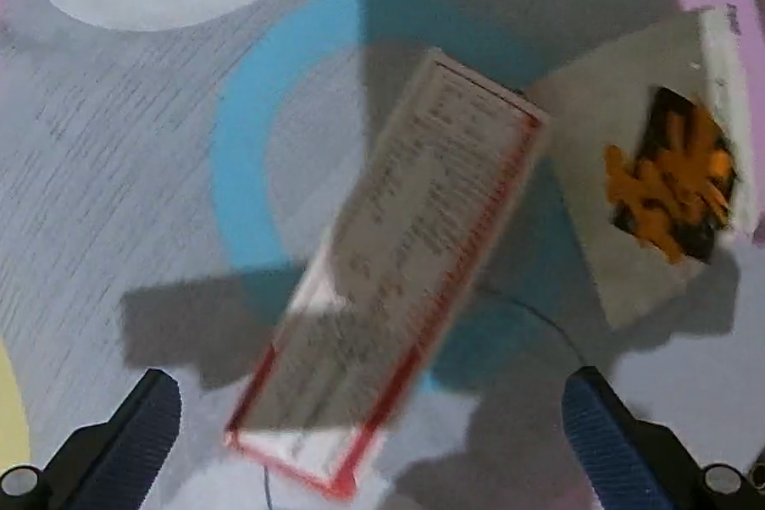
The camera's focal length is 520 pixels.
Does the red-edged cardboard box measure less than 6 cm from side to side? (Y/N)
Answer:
Y.
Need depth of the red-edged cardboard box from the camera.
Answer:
~10.8 cm.
